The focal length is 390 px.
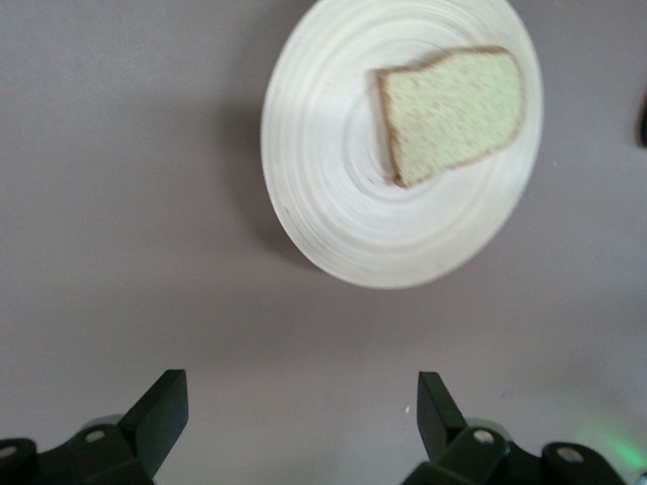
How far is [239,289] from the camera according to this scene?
1.379 feet

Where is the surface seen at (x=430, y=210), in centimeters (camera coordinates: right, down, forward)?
(11.8, -4.1, 44.8)

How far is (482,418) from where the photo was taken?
2.116 ft

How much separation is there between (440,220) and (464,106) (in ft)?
0.417

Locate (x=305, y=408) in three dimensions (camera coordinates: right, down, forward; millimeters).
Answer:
(-27, 211, 510)

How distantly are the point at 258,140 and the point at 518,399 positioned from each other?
60.3 centimetres

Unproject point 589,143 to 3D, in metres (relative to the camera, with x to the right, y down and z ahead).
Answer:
(0.347, -0.136, 0.512)

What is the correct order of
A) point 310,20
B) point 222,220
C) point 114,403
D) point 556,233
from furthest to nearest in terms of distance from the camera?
point 556,233, point 114,403, point 222,220, point 310,20

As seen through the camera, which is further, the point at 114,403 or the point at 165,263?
the point at 114,403

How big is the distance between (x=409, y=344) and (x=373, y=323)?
0.232 feet

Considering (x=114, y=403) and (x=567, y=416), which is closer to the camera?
(x=114, y=403)

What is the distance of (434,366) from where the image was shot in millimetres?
561

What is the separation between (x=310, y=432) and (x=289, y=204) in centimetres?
33.1

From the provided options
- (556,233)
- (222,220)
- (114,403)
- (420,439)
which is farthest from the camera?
(420,439)

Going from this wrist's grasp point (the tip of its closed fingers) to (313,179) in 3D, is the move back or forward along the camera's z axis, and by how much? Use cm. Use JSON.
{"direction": "forward", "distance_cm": 21.9}

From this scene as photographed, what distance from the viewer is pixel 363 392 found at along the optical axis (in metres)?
0.534

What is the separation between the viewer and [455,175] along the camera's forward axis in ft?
1.442

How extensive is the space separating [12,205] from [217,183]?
6.62 inches

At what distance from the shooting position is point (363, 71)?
0.370 m

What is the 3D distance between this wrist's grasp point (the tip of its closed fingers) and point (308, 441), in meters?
0.420

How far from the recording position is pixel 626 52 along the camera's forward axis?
478mm

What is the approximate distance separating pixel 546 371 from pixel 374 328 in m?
0.361

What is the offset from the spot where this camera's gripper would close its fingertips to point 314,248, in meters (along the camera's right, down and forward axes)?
(-0.002, -0.061, 0.236)

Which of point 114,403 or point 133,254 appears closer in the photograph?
point 133,254

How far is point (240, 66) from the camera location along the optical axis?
347mm

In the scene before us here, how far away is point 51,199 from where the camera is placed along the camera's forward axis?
0.332 m

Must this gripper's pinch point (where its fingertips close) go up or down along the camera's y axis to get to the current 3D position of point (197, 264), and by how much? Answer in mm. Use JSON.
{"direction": "up", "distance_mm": 45}
